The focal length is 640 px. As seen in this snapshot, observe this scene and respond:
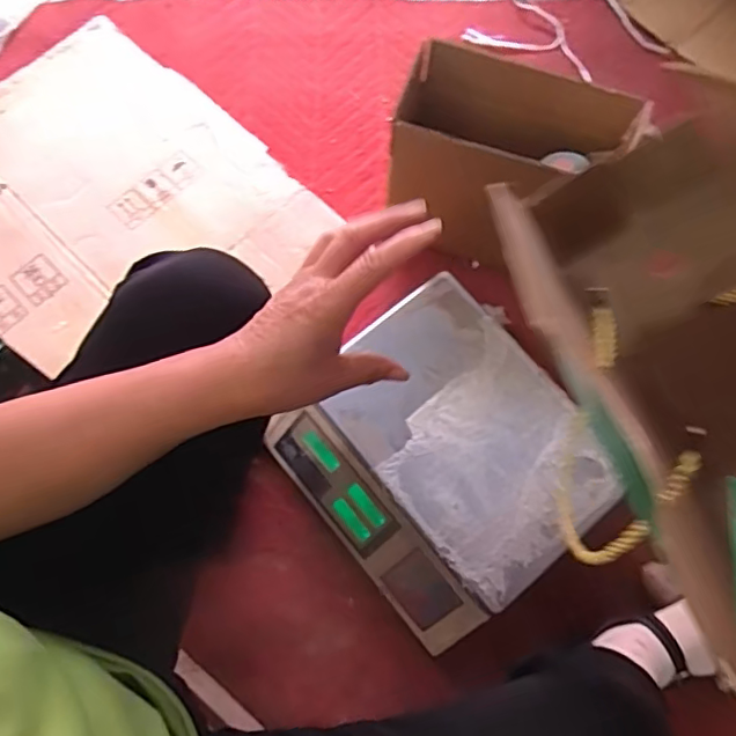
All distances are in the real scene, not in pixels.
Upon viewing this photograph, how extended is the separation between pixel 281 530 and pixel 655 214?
1.831 ft

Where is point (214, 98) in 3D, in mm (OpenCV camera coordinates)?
(-241, -423, 1011)

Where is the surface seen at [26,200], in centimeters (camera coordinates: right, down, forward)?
(-49.9, -24.4, 93.9)

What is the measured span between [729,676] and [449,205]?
68.5 cm

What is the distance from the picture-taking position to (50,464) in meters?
0.370

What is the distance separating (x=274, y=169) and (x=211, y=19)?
32.9cm

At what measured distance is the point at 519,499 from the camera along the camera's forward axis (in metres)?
0.711

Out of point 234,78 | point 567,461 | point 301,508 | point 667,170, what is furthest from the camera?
point 234,78

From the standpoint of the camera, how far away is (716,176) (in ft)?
1.463

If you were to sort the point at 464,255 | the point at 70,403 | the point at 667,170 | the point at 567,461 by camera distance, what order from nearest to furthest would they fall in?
the point at 70,403
the point at 667,170
the point at 567,461
the point at 464,255

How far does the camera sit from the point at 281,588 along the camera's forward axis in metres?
0.770

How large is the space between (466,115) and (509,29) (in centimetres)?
37.6

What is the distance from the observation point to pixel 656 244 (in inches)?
19.10

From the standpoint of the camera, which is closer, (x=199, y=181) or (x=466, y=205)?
(x=466, y=205)

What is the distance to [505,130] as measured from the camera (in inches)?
32.51

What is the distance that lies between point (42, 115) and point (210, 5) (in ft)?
1.097

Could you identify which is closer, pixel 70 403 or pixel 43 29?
pixel 70 403

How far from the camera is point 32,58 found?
106.9 centimetres

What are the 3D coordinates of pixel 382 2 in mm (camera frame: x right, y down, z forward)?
(25, -623, 1097)

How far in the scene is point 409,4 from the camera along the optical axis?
1115mm

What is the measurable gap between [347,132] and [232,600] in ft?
2.274

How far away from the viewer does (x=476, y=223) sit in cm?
86.1
